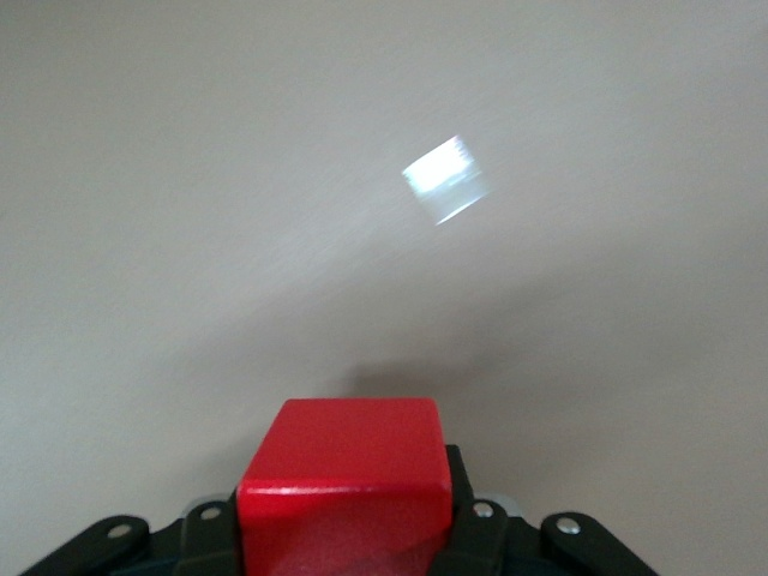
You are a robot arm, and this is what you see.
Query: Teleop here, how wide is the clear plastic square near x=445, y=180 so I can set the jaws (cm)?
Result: 2.9
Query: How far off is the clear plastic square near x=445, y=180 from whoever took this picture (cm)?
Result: 20.7
